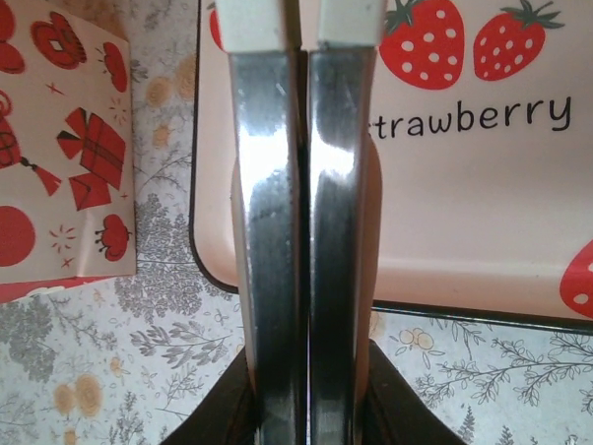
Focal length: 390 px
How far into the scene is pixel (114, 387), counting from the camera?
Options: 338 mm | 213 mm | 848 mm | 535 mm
338 mm
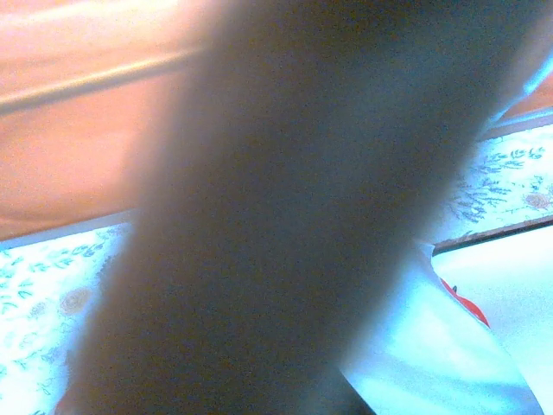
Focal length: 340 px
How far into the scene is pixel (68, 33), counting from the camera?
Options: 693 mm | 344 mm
344 mm
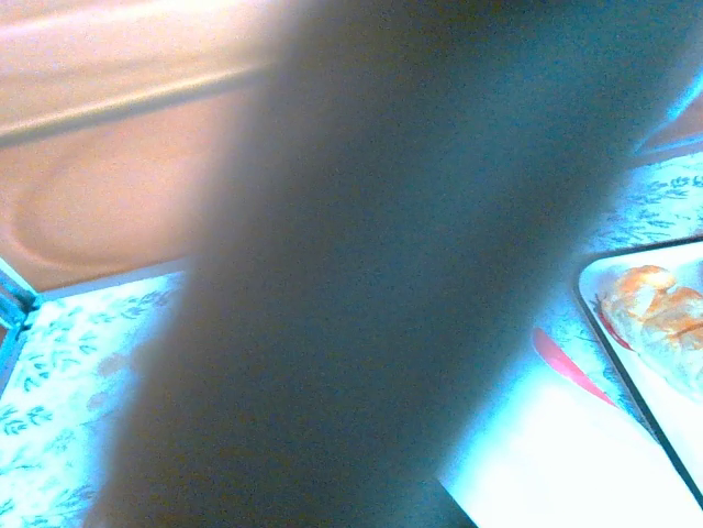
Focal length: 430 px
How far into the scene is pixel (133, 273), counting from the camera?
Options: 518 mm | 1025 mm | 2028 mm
518 mm
